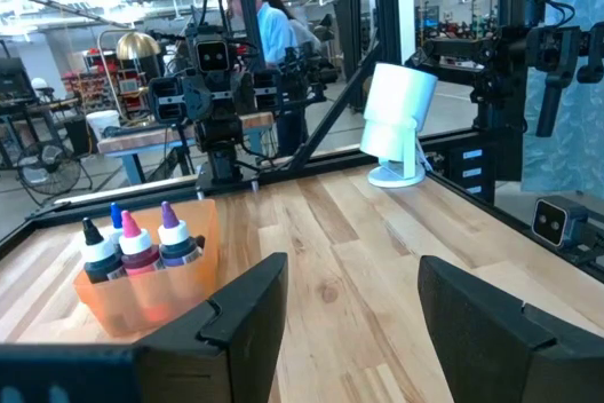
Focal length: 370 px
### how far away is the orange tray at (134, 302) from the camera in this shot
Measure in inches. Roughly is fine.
approximately 14in

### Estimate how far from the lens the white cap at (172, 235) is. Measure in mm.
approximately 361mm

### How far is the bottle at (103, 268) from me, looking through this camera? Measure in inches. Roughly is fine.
approximately 14in

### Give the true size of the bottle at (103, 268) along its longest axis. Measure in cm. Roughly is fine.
approximately 6cm

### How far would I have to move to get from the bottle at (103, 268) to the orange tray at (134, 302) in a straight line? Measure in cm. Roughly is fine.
approximately 4cm

